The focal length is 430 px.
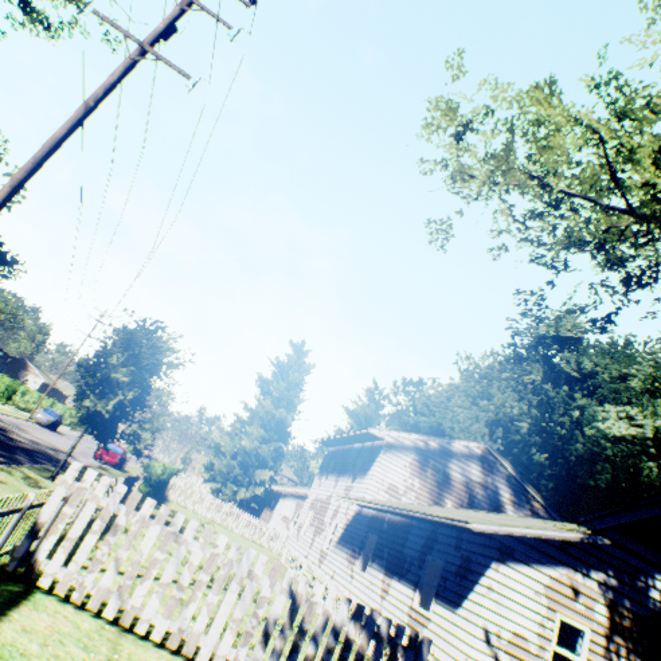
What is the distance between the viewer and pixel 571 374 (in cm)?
3663

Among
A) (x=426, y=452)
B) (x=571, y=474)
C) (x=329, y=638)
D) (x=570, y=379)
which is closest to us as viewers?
(x=329, y=638)

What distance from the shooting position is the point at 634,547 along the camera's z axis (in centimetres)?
638

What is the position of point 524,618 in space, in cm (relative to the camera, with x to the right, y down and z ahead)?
(490, 737, 1151)

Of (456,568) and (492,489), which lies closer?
(456,568)

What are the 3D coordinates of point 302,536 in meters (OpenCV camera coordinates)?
(-1.81, 12.71, 26.58)

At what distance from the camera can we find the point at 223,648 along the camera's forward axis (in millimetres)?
7264

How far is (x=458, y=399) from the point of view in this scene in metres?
39.9

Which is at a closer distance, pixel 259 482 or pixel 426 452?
pixel 426 452

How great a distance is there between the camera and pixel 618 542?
20.8ft

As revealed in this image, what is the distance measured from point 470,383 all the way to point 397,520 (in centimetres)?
2533

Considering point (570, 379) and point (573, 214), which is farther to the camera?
point (570, 379)

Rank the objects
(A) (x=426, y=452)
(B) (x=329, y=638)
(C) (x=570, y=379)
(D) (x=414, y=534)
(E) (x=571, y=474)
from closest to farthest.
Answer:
(B) (x=329, y=638), (D) (x=414, y=534), (A) (x=426, y=452), (E) (x=571, y=474), (C) (x=570, y=379)

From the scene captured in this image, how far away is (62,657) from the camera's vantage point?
534 centimetres

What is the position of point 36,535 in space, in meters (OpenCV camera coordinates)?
(-4.93, 3.43, 6.87)

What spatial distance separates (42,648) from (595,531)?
24.8 ft

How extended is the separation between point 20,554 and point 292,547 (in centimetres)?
2325

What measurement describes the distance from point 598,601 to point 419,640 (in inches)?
271

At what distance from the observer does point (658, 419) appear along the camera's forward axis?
102 ft

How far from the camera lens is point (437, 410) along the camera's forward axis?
39004 mm

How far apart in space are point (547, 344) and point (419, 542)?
33.1 m

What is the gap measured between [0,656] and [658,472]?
3588cm

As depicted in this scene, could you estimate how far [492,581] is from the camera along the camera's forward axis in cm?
1153
